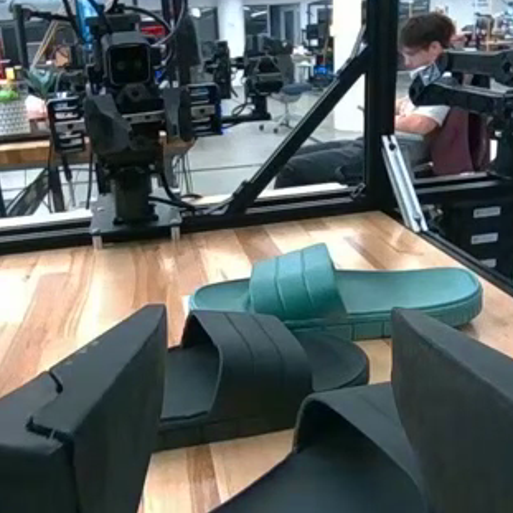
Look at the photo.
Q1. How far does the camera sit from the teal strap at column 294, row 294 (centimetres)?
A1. Around 46.2 centimetres.

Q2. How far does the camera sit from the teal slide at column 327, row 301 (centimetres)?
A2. Around 45.8 centimetres.

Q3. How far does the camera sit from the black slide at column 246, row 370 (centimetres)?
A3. Around 36.0 centimetres.

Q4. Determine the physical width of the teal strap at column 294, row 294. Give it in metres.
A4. 0.078 metres, roughly.

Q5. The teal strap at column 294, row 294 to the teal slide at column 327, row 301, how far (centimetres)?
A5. It's about 2.9 centimetres.

